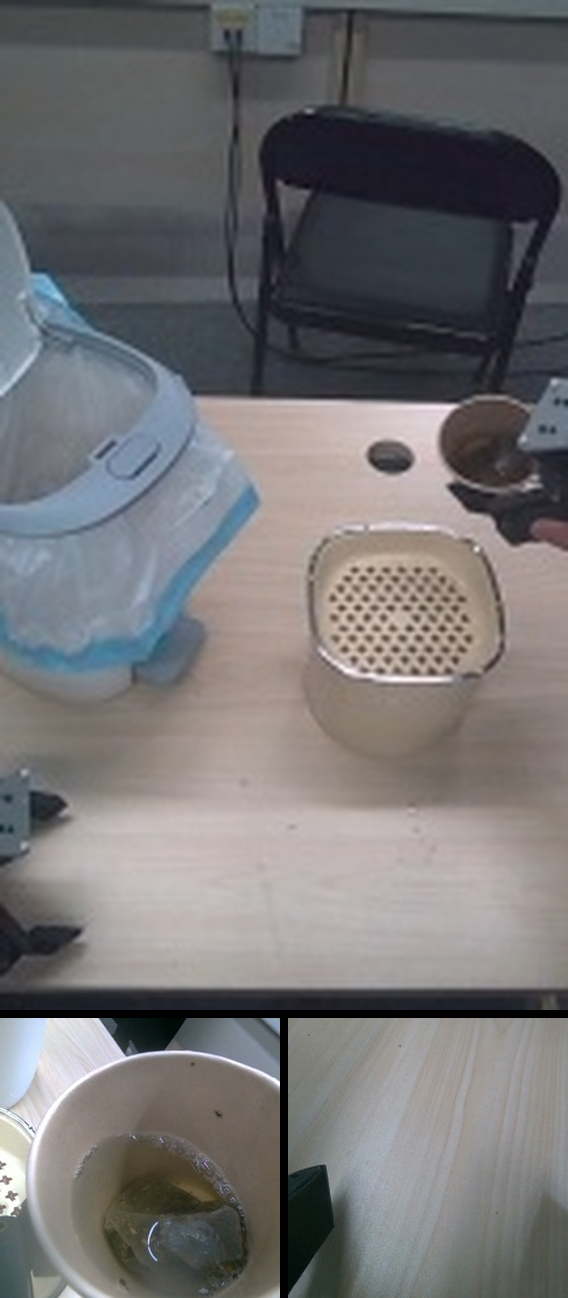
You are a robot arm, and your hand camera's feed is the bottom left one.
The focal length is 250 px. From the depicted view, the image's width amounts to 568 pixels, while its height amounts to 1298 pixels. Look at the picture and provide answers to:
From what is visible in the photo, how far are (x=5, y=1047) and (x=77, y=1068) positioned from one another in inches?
7.85

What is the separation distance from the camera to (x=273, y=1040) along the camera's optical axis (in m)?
1.298

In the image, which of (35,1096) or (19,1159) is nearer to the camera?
(19,1159)

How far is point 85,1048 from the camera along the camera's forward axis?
0.490m

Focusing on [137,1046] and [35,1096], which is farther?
[137,1046]

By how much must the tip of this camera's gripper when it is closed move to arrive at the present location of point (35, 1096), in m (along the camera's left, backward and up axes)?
(0.160, -0.254, 0.095)

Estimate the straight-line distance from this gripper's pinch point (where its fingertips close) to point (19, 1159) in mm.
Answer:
116

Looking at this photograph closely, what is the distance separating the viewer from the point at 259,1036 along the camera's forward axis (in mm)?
1352

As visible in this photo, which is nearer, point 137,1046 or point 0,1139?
point 0,1139

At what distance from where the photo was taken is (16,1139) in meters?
0.175

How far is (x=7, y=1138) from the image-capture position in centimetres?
17.6

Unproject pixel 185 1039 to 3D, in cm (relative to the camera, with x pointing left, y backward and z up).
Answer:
(-31.3, -175.9, 82.5)

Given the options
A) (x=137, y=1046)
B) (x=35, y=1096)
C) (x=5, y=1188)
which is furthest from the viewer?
(x=137, y=1046)

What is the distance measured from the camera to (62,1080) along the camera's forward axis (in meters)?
0.411

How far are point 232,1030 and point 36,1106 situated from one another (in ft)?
4.813

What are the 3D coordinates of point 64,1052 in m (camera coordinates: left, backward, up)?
(0.136, -0.459, 0.192)

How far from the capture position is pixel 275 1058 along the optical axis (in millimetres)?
1303

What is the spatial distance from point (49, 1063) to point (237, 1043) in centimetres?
135.9

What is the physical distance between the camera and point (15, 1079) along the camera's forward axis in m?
0.300

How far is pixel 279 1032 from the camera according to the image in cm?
126.1

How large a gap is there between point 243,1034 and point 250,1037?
0.158 feet

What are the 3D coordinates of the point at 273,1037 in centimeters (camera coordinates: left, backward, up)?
(-68.9, -129.5, 62.2)

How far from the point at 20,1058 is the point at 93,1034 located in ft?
0.972

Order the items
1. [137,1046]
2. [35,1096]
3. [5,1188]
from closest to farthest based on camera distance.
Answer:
[5,1188] < [35,1096] < [137,1046]

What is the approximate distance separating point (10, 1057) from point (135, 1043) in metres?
1.356
